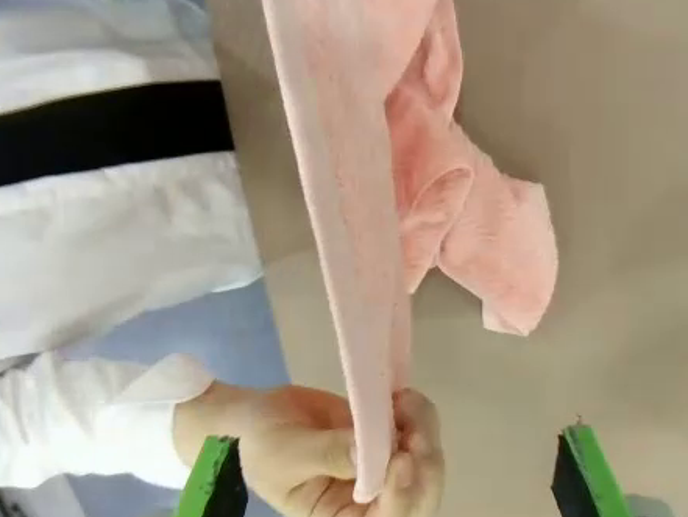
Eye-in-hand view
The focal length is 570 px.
What's the 3D distance the spot at (230, 89) to the spot at (595, 286) (centimetres)? Answer: 50.1 centimetres.
Camera distance of the spot at (649, 286) (centimetres)? Answer: 51.7 centimetres.
How far do you reckon the spot at (163, 258) is from the spot at (649, 286) (centimetres)? Answer: 53.4 centimetres.
Which one is farther, camera-wise: the spot at (163, 258) or the spot at (656, 33)? Answer: The spot at (163, 258).
